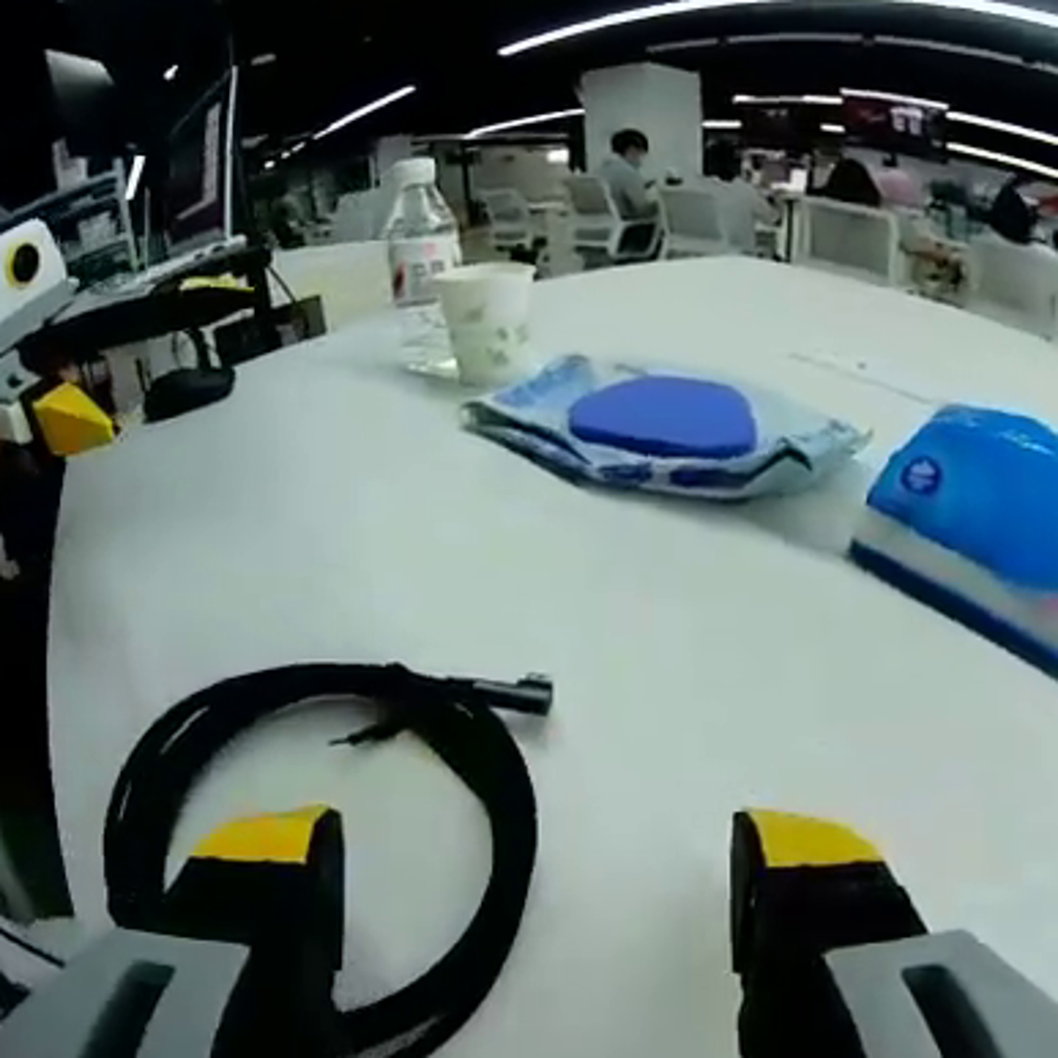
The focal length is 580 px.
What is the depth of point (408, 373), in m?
0.467
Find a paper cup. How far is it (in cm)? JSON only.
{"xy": [487, 296], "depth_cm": 36.7}
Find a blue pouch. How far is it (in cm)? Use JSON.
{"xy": [1010, 529], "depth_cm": 16.0}
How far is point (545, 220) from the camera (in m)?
3.528
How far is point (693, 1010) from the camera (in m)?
0.097
